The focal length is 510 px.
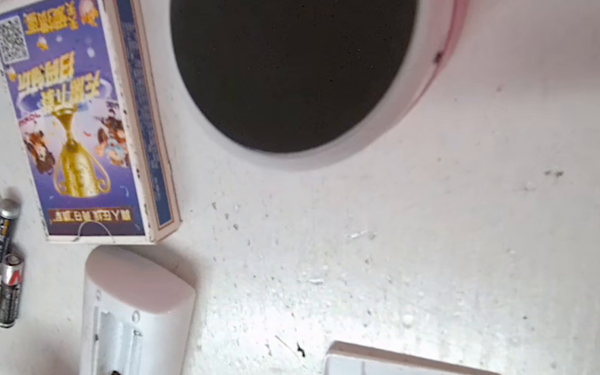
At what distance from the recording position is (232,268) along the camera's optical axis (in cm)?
20.0

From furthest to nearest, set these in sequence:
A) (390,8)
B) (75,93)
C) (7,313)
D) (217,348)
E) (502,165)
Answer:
(7,313) > (217,348) > (75,93) > (502,165) > (390,8)

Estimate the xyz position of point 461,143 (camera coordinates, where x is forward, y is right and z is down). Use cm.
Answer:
(16.2, 4.5, -1.1)

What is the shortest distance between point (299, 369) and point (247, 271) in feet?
0.140

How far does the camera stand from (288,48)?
11.2cm

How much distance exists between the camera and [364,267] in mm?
181

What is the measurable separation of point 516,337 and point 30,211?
21.0 cm

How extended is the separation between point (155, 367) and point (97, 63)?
11.4 centimetres

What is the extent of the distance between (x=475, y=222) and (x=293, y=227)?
5.9 centimetres

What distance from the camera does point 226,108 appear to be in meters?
0.120

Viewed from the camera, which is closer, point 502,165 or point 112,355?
point 502,165

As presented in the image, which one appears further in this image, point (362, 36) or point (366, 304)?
point (366, 304)

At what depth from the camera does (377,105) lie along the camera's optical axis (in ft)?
0.357

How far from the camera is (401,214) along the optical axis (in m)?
0.172

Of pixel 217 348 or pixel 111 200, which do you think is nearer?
pixel 111 200

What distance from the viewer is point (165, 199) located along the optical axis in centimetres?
19.3

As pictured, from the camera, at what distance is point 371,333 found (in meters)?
0.186

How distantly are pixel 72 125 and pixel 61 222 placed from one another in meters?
0.041

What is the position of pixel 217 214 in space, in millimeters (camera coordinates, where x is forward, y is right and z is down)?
(196, -33, 10)

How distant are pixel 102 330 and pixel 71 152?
0.073 meters

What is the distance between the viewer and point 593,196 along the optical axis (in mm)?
154

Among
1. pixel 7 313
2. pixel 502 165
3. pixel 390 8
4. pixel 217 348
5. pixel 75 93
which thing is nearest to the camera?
pixel 390 8

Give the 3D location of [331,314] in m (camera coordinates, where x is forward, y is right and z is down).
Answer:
(0.190, 0.010, 0.045)
